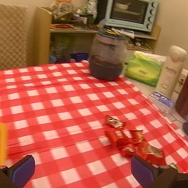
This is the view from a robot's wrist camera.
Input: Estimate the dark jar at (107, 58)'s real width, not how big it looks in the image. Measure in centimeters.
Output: 11.8 cm
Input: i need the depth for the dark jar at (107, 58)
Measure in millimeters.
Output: 569 mm
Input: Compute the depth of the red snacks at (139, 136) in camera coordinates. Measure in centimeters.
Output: 39.7 cm
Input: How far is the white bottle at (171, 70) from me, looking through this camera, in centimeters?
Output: 52.6 cm
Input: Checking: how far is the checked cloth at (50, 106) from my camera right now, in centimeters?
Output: 46.4 cm
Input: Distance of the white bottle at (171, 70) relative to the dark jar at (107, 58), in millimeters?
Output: 217 mm
